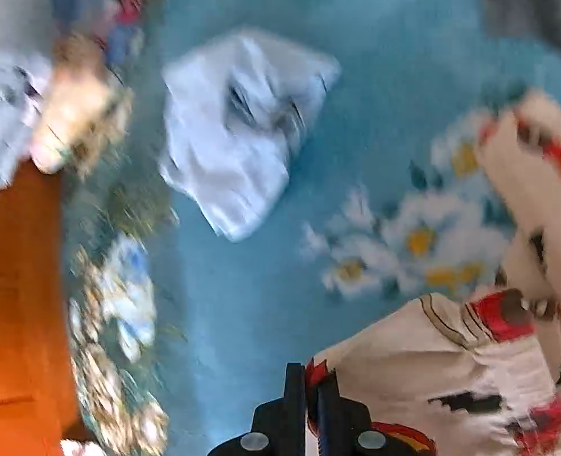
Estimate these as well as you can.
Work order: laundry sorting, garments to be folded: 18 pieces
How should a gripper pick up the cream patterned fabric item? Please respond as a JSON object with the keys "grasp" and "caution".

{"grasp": "Pinch a raised fold of the fabric between the jaws and lift slowly", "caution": "Avoid also catching the floral cloth underneath"}

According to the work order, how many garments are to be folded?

18 pieces

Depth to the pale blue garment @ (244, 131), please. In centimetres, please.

The pale blue garment @ (244, 131) sits about 31.6 centimeters away.

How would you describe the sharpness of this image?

The image is somewhat soft and blurred overall, with limited fine detail.

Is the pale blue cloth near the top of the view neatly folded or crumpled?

Crumpled

